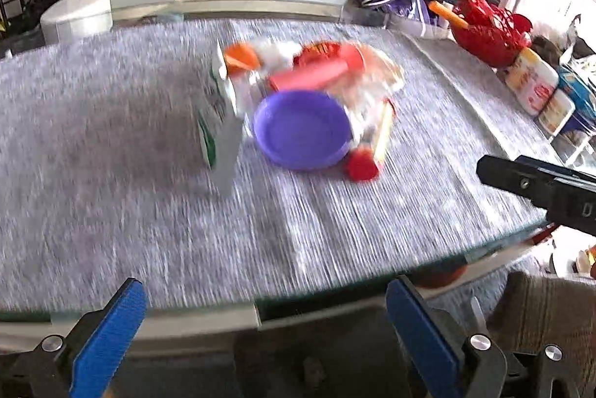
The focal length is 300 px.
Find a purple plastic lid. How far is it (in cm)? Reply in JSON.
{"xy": [301, 128], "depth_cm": 24.8}
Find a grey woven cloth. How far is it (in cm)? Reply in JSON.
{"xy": [56, 177], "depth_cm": 20.3}
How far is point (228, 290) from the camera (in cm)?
17.2
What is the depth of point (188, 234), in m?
0.190
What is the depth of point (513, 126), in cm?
34.1
